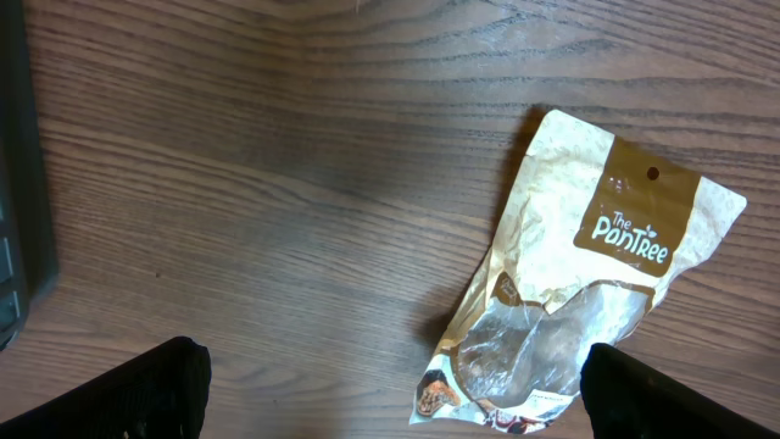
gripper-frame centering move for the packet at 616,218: 132 mm to the right, 29 mm down.
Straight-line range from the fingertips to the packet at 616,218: 193 mm.
